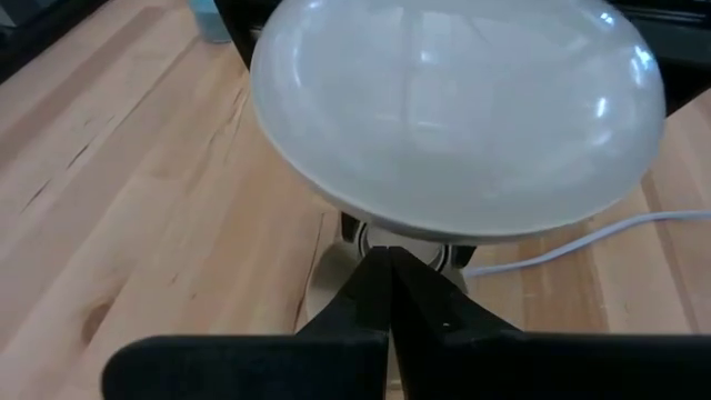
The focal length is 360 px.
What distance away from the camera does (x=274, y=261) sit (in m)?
0.242

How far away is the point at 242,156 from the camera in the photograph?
298 millimetres

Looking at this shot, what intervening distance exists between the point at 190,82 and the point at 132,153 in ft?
0.322

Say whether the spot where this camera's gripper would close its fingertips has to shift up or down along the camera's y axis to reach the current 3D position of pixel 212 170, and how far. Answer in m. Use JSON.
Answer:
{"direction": "up", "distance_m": 0.046}

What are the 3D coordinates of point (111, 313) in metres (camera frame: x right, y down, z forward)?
(-0.152, 0.068, 0.219)

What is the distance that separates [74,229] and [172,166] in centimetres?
8.0

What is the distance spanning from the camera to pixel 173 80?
0.354 m

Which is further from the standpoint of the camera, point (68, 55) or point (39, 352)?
point (68, 55)

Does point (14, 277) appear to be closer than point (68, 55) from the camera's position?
Yes

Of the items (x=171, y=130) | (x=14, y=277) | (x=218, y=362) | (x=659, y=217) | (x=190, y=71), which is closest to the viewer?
(x=218, y=362)

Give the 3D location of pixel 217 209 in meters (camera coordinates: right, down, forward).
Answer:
(-0.105, 0.004, 0.266)

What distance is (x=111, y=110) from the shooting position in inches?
12.87

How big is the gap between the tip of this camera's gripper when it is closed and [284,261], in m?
0.147

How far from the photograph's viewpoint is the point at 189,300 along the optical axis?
22.5cm

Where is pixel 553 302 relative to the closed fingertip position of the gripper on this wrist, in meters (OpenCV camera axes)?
(0.115, 0.044, 0.119)

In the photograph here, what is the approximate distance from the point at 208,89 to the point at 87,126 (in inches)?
4.25

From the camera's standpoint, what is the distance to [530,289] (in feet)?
0.769

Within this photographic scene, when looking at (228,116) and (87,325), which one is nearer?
(87,325)

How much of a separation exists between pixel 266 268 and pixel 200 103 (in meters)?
0.186

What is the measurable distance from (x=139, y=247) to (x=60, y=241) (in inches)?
2.21

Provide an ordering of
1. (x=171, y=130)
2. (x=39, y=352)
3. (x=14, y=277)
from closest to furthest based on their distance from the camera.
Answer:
(x=39, y=352), (x=14, y=277), (x=171, y=130)

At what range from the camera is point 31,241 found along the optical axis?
247 mm

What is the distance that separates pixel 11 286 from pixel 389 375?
24.5 cm

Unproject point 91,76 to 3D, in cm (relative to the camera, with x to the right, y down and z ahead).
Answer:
(-26.7, -12.8, 35.6)

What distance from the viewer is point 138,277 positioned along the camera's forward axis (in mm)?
233

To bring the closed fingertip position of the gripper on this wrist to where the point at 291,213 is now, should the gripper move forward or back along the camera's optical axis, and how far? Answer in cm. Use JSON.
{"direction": "forward", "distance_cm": 15.6}

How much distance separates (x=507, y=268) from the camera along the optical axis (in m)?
0.243
